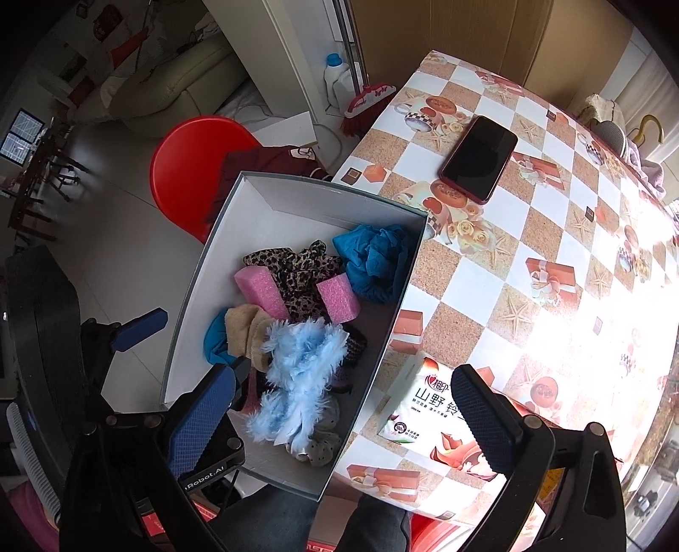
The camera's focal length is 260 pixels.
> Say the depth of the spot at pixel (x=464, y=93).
32.6 cm
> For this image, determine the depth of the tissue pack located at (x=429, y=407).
22.0 cm
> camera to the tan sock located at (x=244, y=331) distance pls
25.3 cm
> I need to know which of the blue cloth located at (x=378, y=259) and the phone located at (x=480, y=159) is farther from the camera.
the phone
